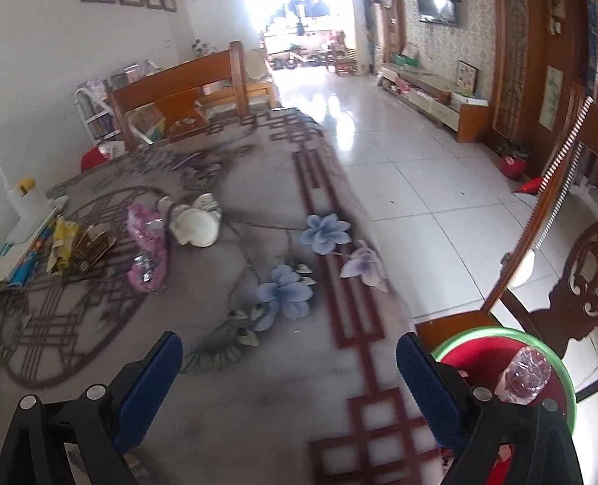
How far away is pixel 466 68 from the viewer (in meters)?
1.952

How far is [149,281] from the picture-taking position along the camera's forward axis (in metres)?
0.250

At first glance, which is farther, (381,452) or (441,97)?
(441,97)

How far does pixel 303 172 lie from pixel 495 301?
0.525 metres

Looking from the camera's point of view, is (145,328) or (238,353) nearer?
(238,353)

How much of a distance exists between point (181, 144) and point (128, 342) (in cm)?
51.3

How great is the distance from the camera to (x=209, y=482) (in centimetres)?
13.9

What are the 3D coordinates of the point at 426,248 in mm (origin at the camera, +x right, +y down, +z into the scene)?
(625, 24, 1260)

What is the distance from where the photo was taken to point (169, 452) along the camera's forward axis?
0.156 metres

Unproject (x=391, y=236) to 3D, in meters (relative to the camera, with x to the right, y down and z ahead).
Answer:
(0.465, -0.035, 1.341)

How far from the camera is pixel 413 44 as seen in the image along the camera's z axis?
2716 millimetres

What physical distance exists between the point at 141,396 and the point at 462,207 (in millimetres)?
1731

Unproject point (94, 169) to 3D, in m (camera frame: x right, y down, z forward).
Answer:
(-0.612, -0.234, 0.650)

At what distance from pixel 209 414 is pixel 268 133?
520mm

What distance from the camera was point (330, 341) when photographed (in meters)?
0.219

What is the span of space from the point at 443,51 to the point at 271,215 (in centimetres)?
323.3

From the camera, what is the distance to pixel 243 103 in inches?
26.24

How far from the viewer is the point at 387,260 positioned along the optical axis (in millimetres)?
1238

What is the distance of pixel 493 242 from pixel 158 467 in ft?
5.241

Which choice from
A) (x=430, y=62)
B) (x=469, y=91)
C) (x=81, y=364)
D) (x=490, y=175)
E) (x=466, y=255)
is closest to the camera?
(x=81, y=364)

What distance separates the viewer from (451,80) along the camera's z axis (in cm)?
227.5

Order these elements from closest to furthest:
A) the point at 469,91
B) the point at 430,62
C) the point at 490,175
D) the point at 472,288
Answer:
the point at 472,288 → the point at 490,175 → the point at 469,91 → the point at 430,62

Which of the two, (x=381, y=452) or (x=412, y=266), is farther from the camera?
(x=412, y=266)
